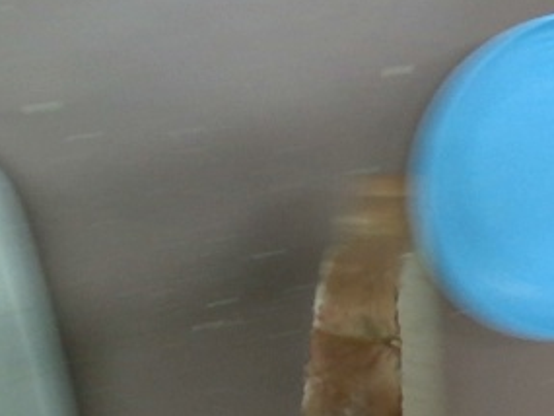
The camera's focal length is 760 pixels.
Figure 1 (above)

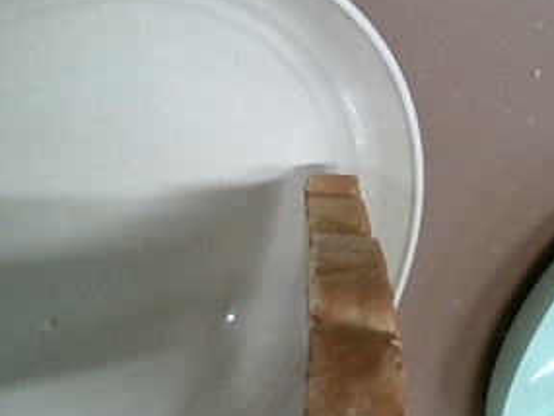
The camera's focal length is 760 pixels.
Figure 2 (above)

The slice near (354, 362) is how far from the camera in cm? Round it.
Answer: 13 centimetres.
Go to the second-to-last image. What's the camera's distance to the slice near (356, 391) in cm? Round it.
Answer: 13 centimetres.
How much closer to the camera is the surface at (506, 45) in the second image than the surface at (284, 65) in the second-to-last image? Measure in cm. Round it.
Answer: 13 centimetres.
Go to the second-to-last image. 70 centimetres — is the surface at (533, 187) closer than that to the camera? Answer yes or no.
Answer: Yes.
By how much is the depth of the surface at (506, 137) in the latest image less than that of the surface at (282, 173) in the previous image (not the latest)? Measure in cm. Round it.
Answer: 12 centimetres.
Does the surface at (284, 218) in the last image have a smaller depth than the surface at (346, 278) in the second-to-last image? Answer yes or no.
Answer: No.
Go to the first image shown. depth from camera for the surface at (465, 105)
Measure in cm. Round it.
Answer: 43 centimetres.
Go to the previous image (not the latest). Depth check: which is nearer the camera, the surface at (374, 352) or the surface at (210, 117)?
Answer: The surface at (374, 352).
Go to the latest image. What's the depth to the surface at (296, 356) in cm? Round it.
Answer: 27 centimetres.
